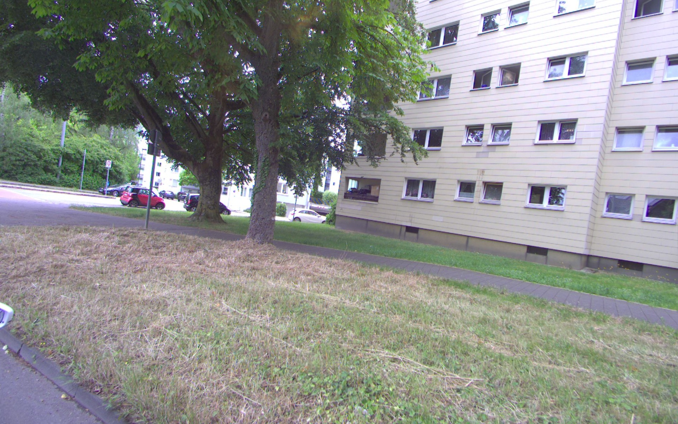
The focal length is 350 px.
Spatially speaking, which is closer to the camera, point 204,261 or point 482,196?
point 204,261

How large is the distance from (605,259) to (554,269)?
3586mm

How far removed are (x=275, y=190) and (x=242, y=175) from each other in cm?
1419

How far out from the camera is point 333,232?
19.2 m

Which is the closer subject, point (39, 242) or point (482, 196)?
point (39, 242)

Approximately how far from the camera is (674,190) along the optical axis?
1306 centimetres

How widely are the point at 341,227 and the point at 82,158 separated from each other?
32695mm

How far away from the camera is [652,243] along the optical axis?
13.4m

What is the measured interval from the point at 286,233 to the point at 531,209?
10738 mm

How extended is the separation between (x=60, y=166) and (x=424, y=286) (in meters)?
43.4

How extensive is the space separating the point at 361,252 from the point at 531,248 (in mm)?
8290

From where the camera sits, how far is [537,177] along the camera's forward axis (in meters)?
14.9

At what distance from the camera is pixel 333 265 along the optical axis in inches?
279

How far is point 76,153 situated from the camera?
3712cm

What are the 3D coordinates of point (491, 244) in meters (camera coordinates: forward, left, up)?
(16.01, -6.95, -1.02)

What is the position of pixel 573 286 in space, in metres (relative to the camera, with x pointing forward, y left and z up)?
(8.90, -5.94, -1.60)

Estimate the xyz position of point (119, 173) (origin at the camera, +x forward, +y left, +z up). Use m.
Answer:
(41.79, 26.50, 5.56)

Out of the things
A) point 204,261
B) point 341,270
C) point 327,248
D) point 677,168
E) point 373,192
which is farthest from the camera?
point 373,192

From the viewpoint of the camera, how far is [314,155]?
18794 millimetres

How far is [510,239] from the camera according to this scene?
1545cm

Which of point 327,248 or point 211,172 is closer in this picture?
point 327,248

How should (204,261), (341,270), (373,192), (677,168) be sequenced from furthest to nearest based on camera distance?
(373,192) → (677,168) → (341,270) → (204,261)

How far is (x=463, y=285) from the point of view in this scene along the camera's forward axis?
23.1 ft
